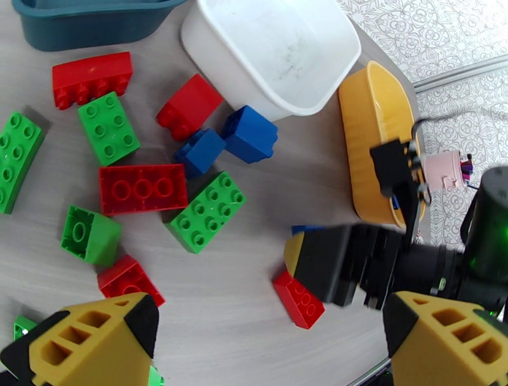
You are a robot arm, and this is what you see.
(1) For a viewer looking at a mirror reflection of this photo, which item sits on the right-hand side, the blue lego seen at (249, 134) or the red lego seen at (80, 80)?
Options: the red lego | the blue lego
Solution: the red lego
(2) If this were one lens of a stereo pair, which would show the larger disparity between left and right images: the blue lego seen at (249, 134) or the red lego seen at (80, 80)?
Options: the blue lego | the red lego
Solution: the red lego
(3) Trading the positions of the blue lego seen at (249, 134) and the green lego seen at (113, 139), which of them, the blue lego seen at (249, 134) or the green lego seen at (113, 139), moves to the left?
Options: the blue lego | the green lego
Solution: the blue lego
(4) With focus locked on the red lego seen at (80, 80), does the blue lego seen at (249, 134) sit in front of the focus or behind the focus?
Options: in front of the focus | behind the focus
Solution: behind the focus
